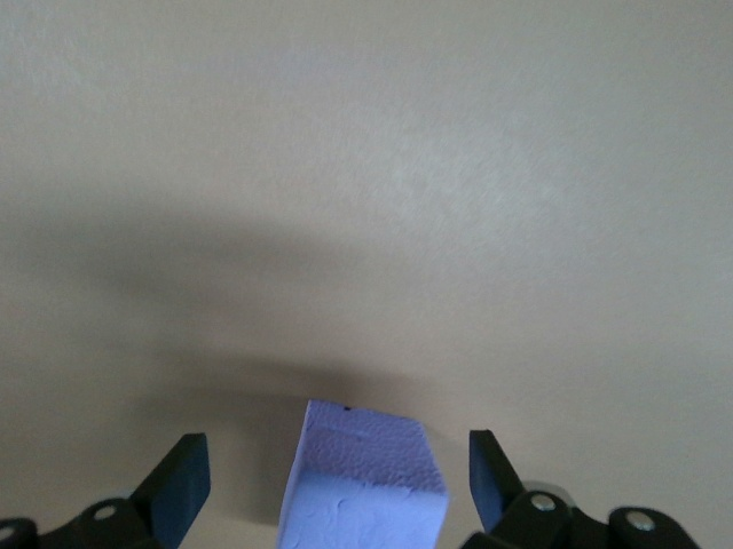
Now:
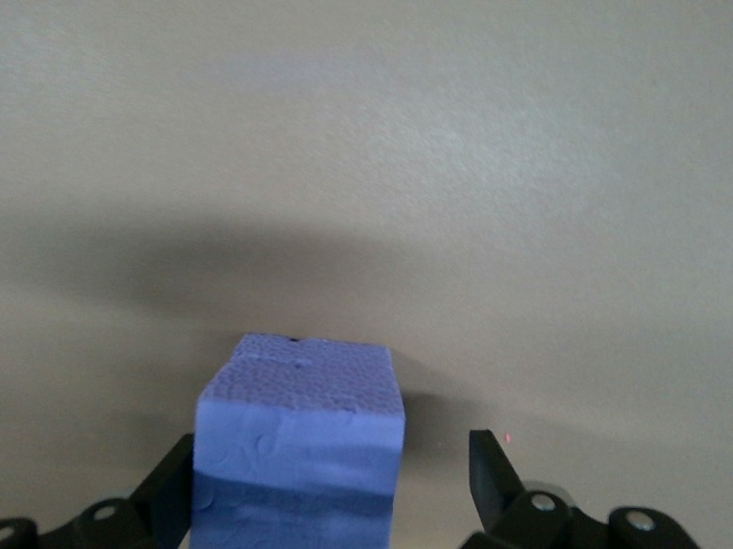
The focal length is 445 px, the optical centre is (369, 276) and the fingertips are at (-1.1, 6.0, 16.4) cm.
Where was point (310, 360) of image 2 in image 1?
[367, 433]
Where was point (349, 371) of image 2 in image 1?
[399, 446]
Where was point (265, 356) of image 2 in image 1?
[332, 426]
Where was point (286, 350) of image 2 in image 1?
[346, 421]
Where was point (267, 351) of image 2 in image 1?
[333, 421]
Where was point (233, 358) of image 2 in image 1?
[309, 429]
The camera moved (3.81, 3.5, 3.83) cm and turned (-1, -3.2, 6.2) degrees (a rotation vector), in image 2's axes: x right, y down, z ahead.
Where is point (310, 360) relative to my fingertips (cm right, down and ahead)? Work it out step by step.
In image 1: (367, 433)
Lens distortion: small
Corrected for the turn = (367, 433) rotated by (1, 3.2, -6.2) degrees = (408, 423)
Disparity in x = 408 - 310 = 98 px
Pixels from centre = 408 - 369 = 39 px
Depth = (focal length * move right - pixels from centre * move ahead) / disparity = (445 * 3.81 - 39 * 3.83) / 98 = (1695.45 - 149.37) / 98 = 1546.08 / 98 = 15.8 cm
Right of the camera = (x - centre x) * depth / focal length = (310 - 369) * 15.8 / 445 = -2.1 cm
Down from the camera = (y - centre y) * depth / focal length = (360 - 276) * 15.8 / 445 = 3.0 cm
Offset = (right, down, depth) - fingertips = (-2.1, 3.0, 15.8) - (-1.1, 6.0, 16.4) = (-1.0, -3.0, -0.6) cm
Between the fingers? no
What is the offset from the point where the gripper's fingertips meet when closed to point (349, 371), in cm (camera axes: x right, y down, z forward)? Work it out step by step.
In image 1: (399, 446)
Lens distortion: small
Corrected for the turn = (399, 446) rotated by (1, 3.2, -6.2) degrees = (442, 433)
Disparity in x = 442 - 349 = 93 px
Pixels from centre = 442 - 369 = 73 px
Depth = (focal length * move right - pixels from centre * move ahead) / disparity = (445 * 3.81 - 73 * 3.83) / 93 = (1695.45 - 279.59) / 93 = 1415.86 / 93 = 15.2 cm
Right of the camera = (x - centre x) * depth / focal length = (349 - 369) * 15.2 / 445 = -0.7 cm
Down from the camera = (y - centre y) * depth / focal length = (371 - 276) * 15.2 / 445 = 3.2 cm
Offset = (right, down, depth) - fingertips = (-0.7, 3.2, 15.2) - (-1.1, 6.0, 16.4) = (0.4, -2.8, -1.2) cm
Between the fingers? no
